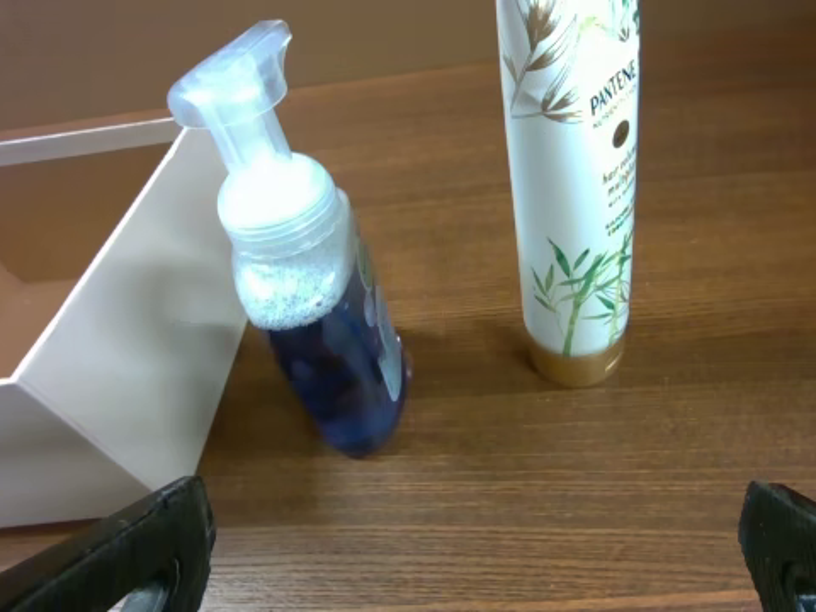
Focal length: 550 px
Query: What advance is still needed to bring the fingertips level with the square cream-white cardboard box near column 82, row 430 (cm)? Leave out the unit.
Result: 9.1
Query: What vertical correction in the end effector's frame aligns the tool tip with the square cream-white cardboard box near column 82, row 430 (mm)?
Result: down 55
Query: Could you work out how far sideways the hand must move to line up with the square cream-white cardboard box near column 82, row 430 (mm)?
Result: left 151
